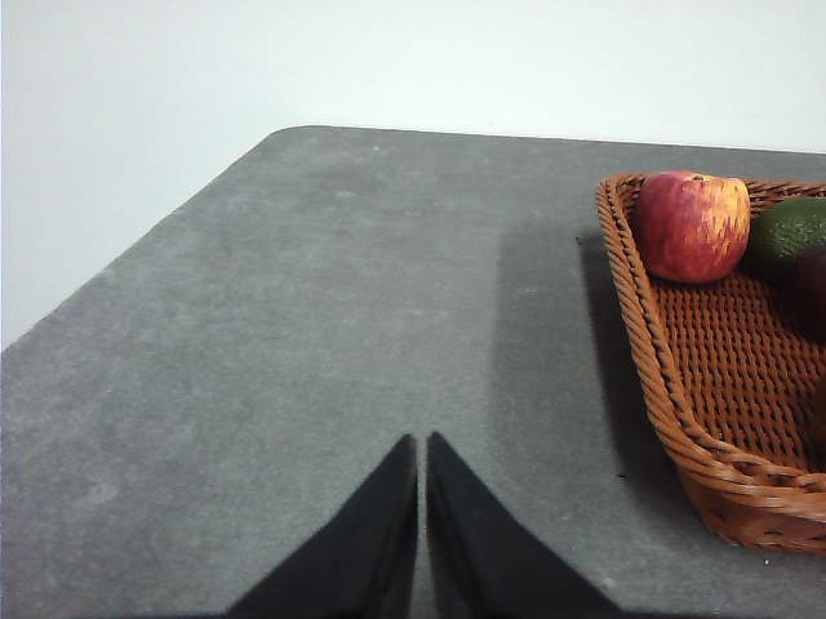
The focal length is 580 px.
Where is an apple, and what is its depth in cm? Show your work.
Position in the image: (689, 222)
Edge pixels: (681, 282), (698, 174)
Size in pixels = √((698 - 681)² + (282 - 174)²) = 109 px
Physical size ≈ 6.8 cm
Depth = focal length · physical size / size in pixels = 580 · 6.8 / 109 = 36.2 cm
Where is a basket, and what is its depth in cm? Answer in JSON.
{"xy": [727, 370], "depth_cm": 31.6}
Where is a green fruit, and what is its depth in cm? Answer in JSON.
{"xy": [790, 228], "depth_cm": 36.8}
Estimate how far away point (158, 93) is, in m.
0.721
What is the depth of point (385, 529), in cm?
8.5
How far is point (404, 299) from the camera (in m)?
0.389
